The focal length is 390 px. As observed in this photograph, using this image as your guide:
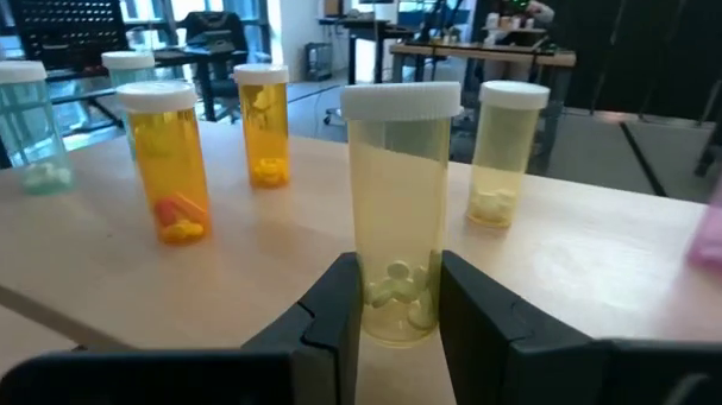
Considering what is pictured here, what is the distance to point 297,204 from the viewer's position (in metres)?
0.195

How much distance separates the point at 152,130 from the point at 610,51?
4.267 m

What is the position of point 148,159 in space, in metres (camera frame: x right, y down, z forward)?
(-0.079, -0.016, 0.142)

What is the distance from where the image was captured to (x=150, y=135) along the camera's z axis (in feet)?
0.449

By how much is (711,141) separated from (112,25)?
397.9 cm

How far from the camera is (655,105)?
3.218 metres

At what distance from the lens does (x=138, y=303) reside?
0.127m

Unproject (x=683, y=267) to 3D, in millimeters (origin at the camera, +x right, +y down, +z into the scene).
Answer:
(131, 27, 155)

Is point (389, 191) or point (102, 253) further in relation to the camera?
point (102, 253)

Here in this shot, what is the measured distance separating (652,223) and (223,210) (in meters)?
0.210

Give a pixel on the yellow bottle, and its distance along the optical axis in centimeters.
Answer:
[372,299], 9.7 centimeters

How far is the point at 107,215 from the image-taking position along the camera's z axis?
7.04 inches

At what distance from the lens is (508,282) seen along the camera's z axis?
0.145 m

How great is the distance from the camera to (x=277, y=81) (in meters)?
0.185

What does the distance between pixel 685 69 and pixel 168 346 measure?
4000 mm

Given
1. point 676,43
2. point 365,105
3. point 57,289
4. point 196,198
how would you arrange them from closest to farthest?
point 365,105 → point 57,289 → point 196,198 → point 676,43

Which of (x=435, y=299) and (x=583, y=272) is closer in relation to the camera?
(x=435, y=299)

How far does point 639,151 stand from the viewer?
3.141m
